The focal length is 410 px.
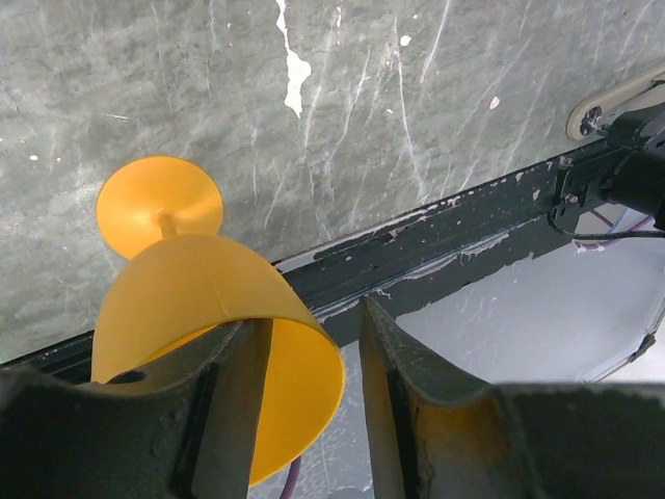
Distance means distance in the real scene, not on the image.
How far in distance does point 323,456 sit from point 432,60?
0.43 m

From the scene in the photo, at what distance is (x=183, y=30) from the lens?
21.3cm

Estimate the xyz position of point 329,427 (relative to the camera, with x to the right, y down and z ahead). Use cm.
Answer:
(-0.2, 19.5, 45.0)

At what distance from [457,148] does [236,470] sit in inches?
12.00

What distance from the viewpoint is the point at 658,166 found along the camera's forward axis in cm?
40.7

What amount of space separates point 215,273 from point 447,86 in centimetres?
25.0

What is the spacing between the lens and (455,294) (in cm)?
43.5

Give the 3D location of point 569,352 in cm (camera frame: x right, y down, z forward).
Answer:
(39.8, 16.8, 67.2)

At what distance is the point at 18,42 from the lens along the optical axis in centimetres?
18.7

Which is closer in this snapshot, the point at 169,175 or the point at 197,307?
the point at 197,307

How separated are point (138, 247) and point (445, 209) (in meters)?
0.25

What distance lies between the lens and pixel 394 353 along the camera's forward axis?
9.4 cm

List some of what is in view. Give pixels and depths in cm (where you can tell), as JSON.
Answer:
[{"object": "yellow wine glass", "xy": [196, 291]}, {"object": "dark rail", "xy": [447, 234], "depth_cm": 38.5}]

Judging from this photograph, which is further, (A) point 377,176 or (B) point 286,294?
(A) point 377,176

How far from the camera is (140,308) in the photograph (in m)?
0.12

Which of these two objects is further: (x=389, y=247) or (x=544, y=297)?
(x=544, y=297)

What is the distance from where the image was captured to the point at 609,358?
77.9 centimetres

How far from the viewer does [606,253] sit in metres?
0.55
